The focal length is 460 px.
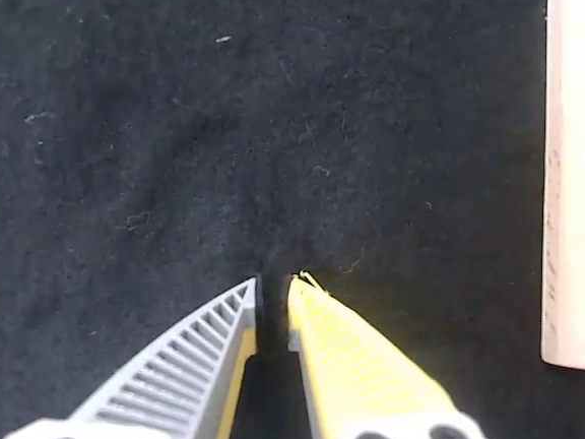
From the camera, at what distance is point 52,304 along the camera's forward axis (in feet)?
0.42

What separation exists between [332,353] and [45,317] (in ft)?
0.28

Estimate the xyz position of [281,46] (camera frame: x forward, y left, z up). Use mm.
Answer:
(140, 3, 53)

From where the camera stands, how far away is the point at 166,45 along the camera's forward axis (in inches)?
5.47

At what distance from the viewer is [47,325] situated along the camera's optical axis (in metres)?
0.13

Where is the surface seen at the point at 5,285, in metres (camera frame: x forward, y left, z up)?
(0.129, 0.081, -0.018)

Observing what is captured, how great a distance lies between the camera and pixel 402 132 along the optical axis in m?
0.14

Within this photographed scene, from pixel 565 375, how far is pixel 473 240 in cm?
4.6

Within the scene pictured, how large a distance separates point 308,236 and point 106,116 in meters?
0.07

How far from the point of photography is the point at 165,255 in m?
0.13

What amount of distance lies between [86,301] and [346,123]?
0.09m

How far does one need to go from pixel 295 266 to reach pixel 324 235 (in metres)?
0.01

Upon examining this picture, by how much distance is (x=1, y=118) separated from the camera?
0.441 feet

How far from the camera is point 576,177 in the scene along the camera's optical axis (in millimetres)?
132

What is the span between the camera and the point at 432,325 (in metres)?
0.13

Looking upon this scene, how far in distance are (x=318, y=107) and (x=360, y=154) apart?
0.02 meters

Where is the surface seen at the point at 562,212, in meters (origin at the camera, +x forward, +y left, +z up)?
(0.132, -0.076, 0.002)

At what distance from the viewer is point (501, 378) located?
13.4 centimetres
